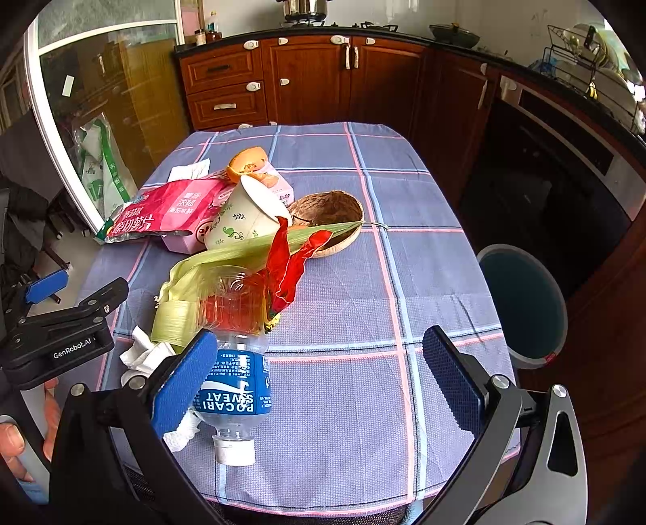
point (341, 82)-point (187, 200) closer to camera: Point (187, 200)
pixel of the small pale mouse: Not in this picture
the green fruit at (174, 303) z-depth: No green fruit in this image
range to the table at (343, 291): 9.8 inches
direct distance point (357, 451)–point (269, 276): 6.1 inches
